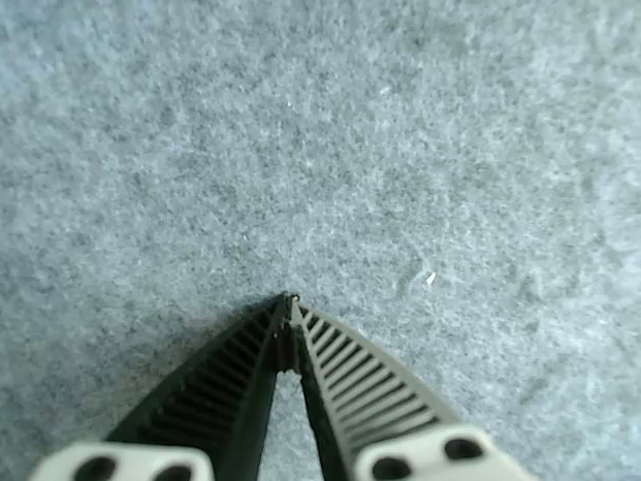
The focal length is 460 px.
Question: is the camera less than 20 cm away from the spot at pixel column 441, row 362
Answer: Yes

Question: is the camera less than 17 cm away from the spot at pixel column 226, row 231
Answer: Yes

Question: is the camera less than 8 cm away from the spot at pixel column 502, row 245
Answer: No

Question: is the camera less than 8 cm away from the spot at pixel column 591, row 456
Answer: No

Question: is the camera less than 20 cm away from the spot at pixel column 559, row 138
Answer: Yes

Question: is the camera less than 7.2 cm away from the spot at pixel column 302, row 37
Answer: No

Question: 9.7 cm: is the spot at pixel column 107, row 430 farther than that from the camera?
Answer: Yes

